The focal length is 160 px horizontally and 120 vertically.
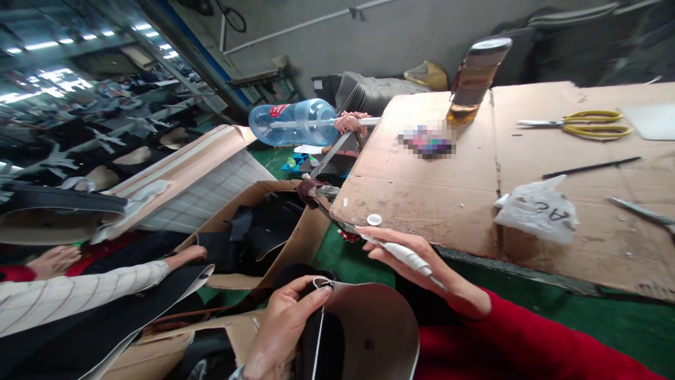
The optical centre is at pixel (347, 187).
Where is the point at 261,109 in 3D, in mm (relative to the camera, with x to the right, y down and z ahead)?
(-394, -476, 756)

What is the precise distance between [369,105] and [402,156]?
616 millimetres

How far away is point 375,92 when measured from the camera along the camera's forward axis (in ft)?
2.87

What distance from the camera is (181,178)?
0.87m

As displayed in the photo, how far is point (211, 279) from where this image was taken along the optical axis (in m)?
0.72

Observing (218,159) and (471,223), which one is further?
(218,159)

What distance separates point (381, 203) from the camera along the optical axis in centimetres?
38.5

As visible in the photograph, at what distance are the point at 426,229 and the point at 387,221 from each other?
0.251 feet

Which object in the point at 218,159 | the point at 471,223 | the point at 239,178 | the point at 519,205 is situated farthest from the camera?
the point at 239,178

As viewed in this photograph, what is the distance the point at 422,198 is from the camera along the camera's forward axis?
1.214ft

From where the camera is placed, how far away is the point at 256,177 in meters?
1.14

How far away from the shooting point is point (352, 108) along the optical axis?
88.9 centimetres

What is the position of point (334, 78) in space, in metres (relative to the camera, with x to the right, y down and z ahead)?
(-0.111, -1.250, 1.423)

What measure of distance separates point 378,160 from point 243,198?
2.933 ft

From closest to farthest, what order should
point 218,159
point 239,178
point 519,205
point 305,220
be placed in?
point 519,205 < point 305,220 < point 218,159 < point 239,178

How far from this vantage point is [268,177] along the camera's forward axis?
1.21 meters

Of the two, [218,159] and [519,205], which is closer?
[519,205]

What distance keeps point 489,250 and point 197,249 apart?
3.132 feet

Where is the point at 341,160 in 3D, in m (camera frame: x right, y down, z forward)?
(-0.047, -0.284, 1.281)

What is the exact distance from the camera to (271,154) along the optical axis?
1.98 meters

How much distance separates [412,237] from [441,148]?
1.170 ft

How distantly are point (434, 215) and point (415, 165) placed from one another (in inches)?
7.04

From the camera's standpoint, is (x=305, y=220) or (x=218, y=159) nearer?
(x=305, y=220)
